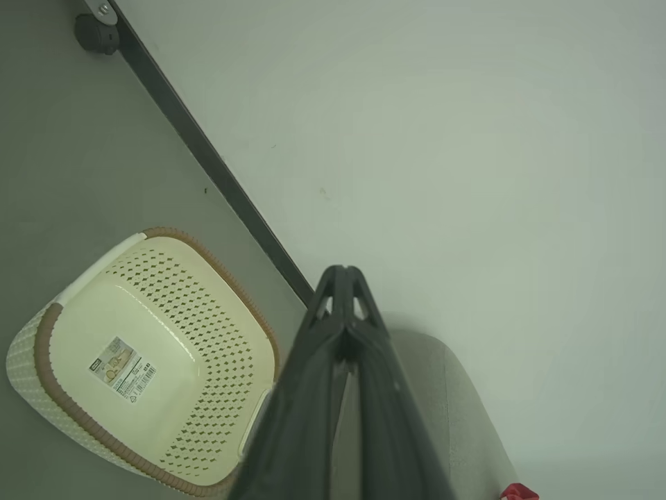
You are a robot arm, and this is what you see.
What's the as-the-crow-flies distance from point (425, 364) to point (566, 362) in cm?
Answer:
37.9
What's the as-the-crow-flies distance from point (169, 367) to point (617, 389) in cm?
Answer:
102.6
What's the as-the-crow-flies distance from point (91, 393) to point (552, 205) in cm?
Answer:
77.6
